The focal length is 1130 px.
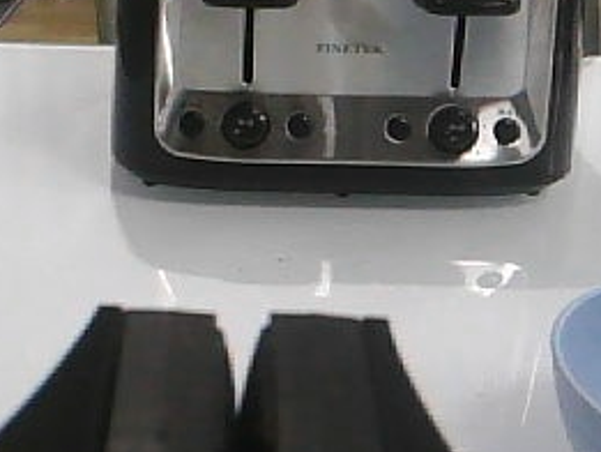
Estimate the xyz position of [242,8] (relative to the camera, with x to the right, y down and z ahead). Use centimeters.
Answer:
(-3.1, -11.6, 59.4)

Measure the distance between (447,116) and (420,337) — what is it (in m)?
0.16

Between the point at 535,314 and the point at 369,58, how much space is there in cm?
16.8

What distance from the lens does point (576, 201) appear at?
674mm

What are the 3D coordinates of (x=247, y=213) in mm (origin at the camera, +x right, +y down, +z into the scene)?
(-30, -7, 636)

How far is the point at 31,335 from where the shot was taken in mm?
504

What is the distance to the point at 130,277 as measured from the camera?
55.8 centimetres

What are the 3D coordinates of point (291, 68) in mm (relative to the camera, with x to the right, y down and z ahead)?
(-5, -87, 617)

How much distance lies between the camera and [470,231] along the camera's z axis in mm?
629

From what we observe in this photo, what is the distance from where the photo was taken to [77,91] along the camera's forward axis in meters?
0.82

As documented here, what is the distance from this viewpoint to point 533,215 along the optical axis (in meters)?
0.65

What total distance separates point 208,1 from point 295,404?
503mm

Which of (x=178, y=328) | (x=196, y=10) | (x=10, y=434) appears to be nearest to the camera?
(x=10, y=434)

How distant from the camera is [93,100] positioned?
31.55 inches

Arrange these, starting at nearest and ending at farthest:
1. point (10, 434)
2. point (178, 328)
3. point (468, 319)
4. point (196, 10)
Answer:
point (10, 434), point (178, 328), point (468, 319), point (196, 10)

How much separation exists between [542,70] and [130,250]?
0.25 m

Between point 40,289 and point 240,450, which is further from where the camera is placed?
point 40,289

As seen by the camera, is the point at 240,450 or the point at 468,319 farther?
the point at 468,319

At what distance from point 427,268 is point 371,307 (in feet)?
0.18

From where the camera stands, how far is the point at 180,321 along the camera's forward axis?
11.4 cm

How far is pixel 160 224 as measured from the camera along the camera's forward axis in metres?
0.61

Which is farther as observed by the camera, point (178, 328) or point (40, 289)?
point (40, 289)

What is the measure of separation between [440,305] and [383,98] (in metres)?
0.14
